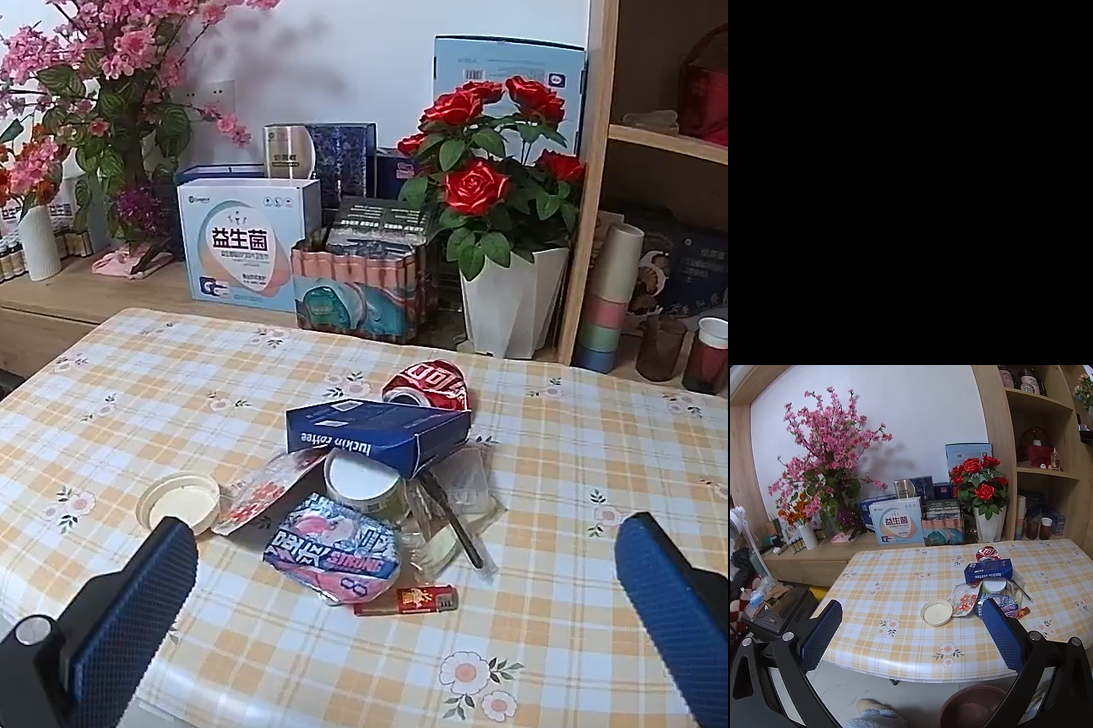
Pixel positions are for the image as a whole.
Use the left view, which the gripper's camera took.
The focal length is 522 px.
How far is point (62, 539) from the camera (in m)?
0.43
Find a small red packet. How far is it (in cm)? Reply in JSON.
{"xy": [406, 600], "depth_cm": 40.3}
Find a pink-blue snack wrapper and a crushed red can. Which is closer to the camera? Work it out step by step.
Pink-blue snack wrapper: at (335, 549), depth ≈ 41.9 cm
Crushed red can: at (429, 382), depth ≈ 62.9 cm
Comparison: 41.9 < 62.9
Answer: pink-blue snack wrapper
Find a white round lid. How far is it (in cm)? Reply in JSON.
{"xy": [178, 498], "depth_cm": 49.3}
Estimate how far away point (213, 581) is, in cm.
41.3
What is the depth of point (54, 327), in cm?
99.8
